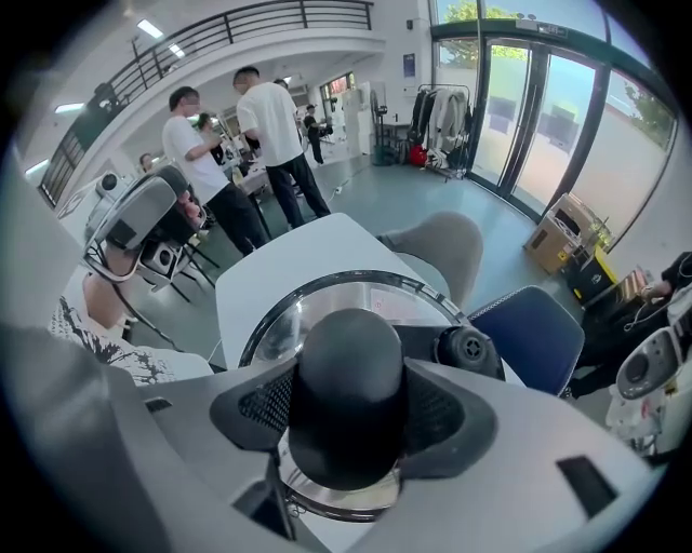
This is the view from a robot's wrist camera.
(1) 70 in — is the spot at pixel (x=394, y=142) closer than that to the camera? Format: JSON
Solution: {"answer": false}
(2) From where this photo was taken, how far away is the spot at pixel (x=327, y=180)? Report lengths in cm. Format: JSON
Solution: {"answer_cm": 308.3}
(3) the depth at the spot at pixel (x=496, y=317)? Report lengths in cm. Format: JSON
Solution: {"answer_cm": 41.3}
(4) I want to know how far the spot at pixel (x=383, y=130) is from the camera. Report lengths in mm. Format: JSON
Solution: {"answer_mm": 2985}
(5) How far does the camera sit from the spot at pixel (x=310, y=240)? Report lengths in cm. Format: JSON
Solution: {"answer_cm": 67.2}
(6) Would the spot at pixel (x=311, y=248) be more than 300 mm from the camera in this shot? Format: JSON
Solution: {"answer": true}
